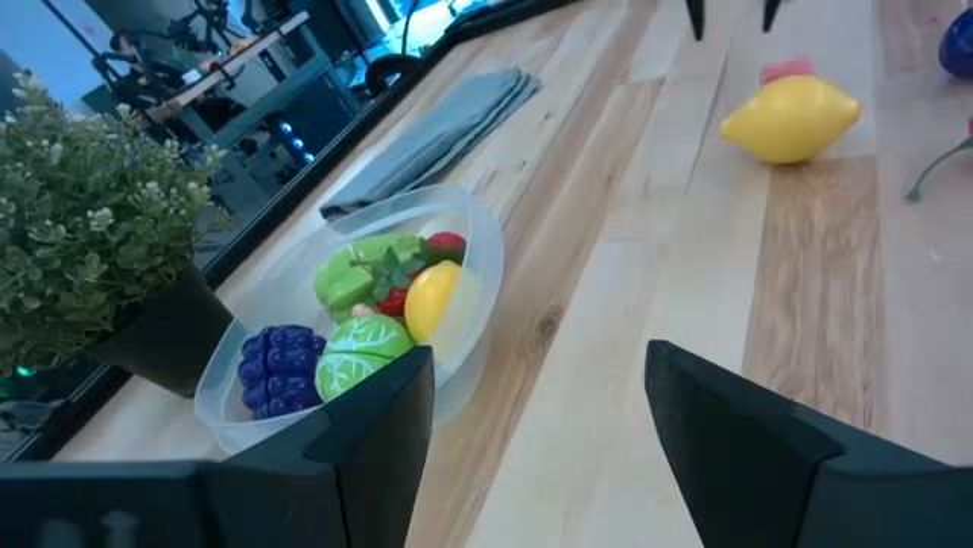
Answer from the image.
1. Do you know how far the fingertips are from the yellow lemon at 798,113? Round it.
about 23 cm
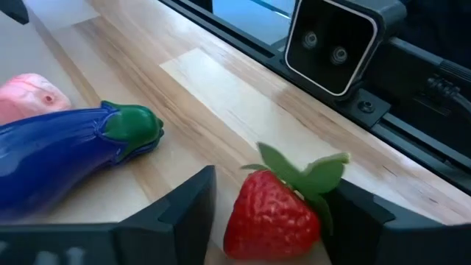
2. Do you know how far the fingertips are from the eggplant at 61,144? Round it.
about 8 cm
